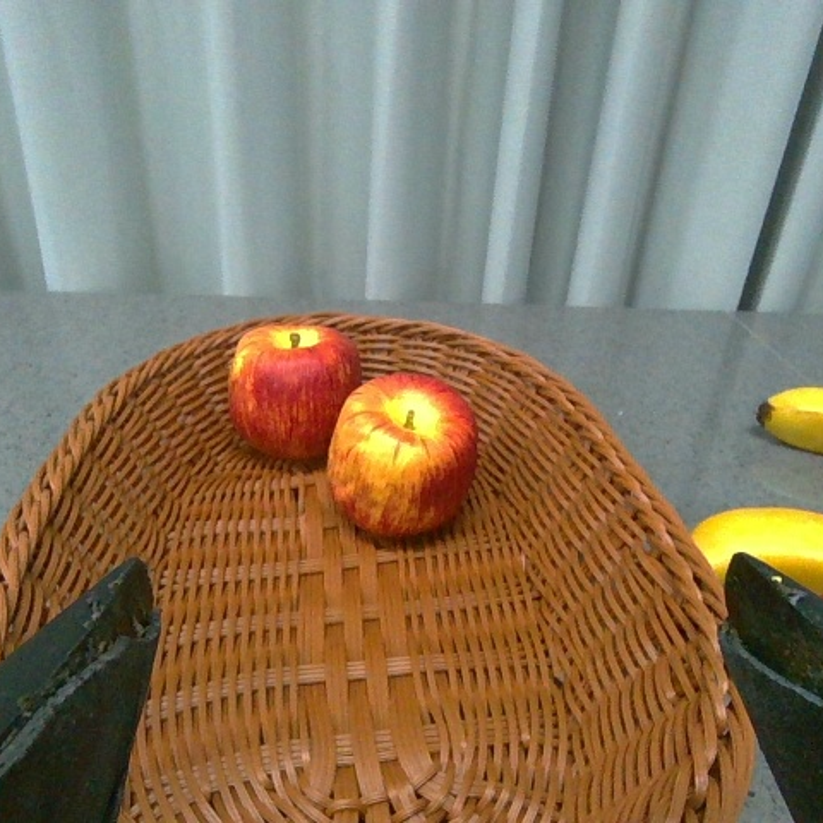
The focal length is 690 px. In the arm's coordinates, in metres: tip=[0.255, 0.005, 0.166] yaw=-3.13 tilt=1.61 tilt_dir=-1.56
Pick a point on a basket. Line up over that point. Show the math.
Basket: at (515, 664)
Spot straight below the gripper: below the image
Offset right in the image ≈ 0.051 m
Offset up in the image ≈ 0.103 m
Image right, in the arm's axes = (cos(yaw), sin(yaw)) = (cos(-3.13), sin(-3.13)) = (-1.000, -0.012)
Image up, in the arm's axes = (-sin(yaw), cos(yaw)) = (0.012, -1.000)
Move = offset right × image right + offset up × image up = 0.051 × (-1.000, -0.012) + 0.103 × (0.012, -1.000) = (-0.050, -0.104) m
Target = tip + move = (0.255, 0.005) + (-0.050, -0.104) = (0.205, -0.099) m
Distance to move = √((-0.050)² + (-0.104)²) = 0.115 m
Lined up to begin with (within 0.02 m)? 0.115 ≥ 0.02, so no
